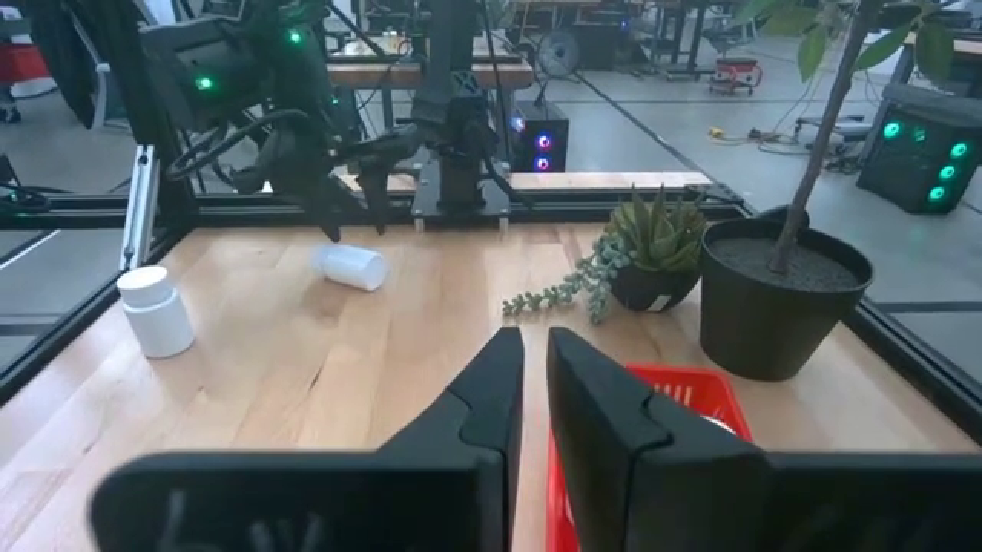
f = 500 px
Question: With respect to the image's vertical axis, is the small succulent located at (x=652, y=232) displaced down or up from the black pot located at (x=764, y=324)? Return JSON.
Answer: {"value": "up"}

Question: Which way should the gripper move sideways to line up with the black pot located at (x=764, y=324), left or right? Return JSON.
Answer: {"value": "right"}

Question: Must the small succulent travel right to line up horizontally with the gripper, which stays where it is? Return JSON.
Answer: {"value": false}

